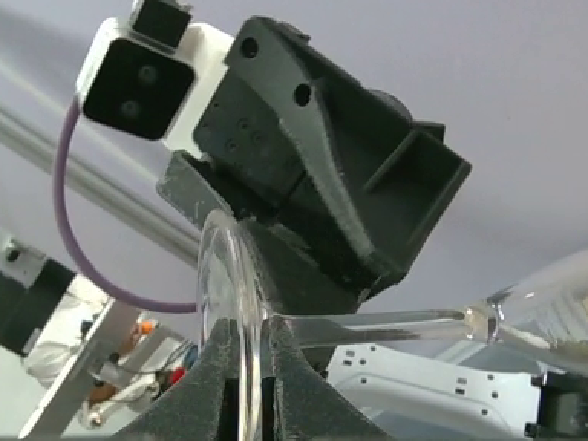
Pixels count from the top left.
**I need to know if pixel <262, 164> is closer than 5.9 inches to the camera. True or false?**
false

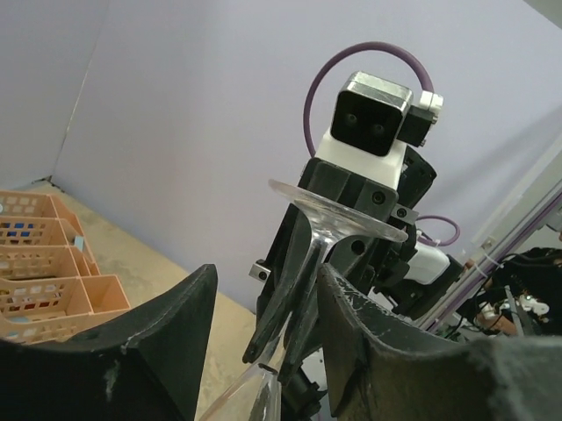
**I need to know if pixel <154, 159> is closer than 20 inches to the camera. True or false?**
false

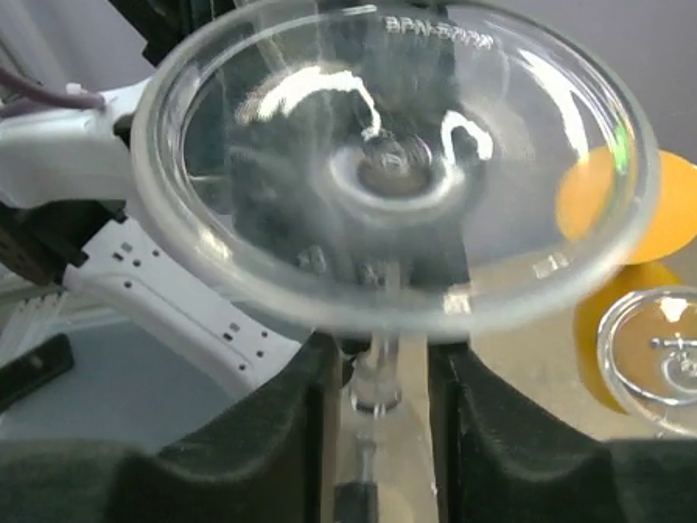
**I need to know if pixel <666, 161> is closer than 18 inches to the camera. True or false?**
true

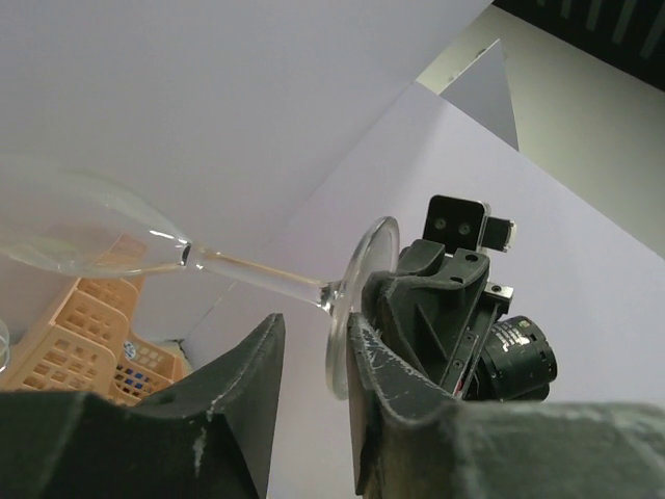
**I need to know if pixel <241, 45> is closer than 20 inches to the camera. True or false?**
false

